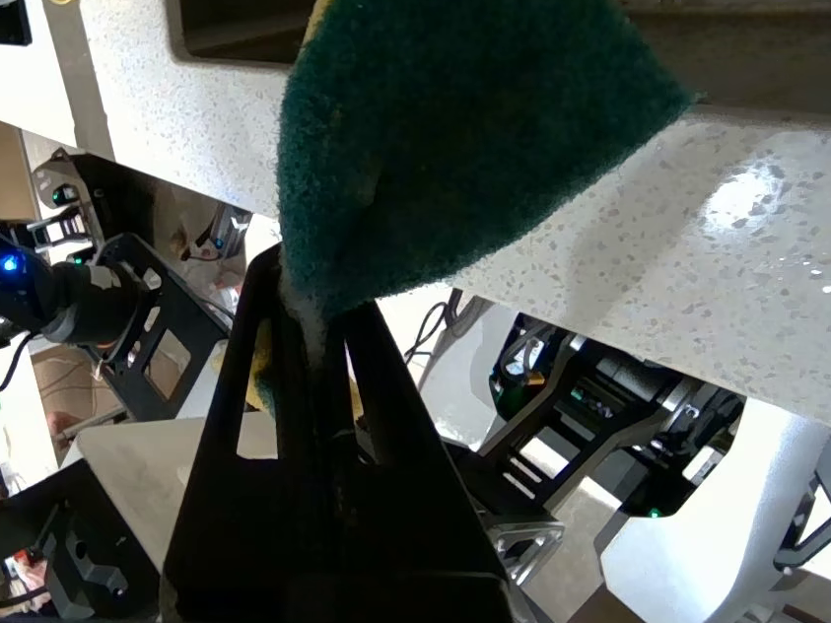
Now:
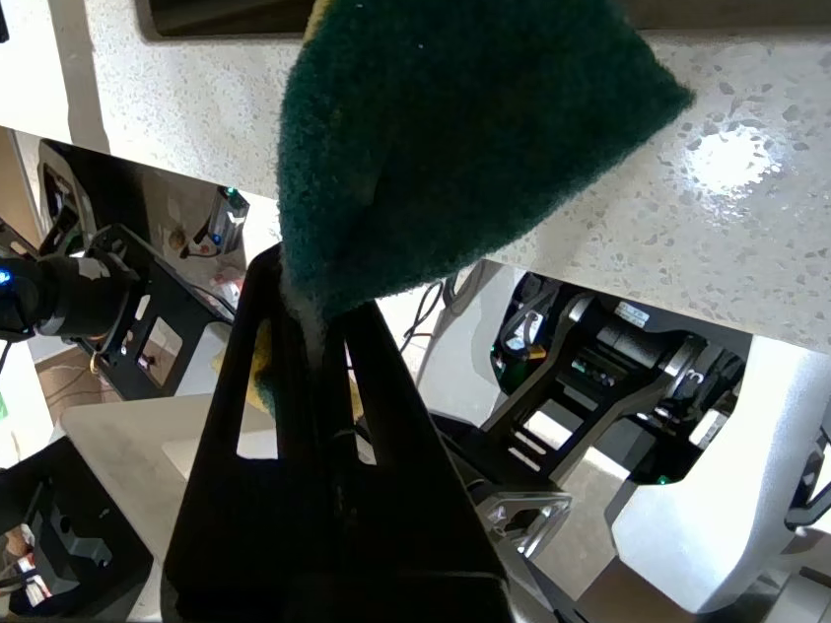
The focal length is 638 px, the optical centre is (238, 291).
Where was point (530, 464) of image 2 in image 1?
[525, 492]
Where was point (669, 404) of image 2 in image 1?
[664, 437]
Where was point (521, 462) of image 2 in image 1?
[517, 489]
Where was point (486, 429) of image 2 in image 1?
[483, 453]
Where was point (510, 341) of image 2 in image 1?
[509, 366]
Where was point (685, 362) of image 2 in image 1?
[683, 397]
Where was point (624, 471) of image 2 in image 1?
[616, 502]
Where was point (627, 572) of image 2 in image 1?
[613, 601]
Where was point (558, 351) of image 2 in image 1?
[558, 379]
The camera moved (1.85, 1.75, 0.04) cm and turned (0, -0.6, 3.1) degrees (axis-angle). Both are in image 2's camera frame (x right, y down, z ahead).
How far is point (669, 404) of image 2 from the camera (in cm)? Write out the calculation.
Match in image 1: (664, 437)
Lens distortion: small
Without the rotation = (664, 437) rotated by (0, 0.6, -3.1) degrees = (681, 414)
Shift in x = 681 − 669 = 12 px
Pixels from centre = 681 − 238 = 443 px
Depth = (focal length × move right − pixels from centre × move ahead) / shift = (638 × 1.85 − 443 × 0.04) / 12 = (1180.3 − 17.72) / 12 = 1162.58 / 12 = 96.9 cm
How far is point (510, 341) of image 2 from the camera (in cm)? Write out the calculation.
Match in image 1: (509, 366)
Lens distortion: small
Without the rotation = (509, 366) rotated by (0, 0.6, -3.1) degrees = (521, 351)
Shift in x = 521 − 510 = 11 px
Pixels from centre = 521 − 238 = 283 px
Depth = (focal length × move right − pixels from centre × move ahead) / shift = (638 × 1.85 − 283 × 0.04) / 11 = (1180.3 − 11.32) / 11 = 1168.98 / 11 = 106.3 cm
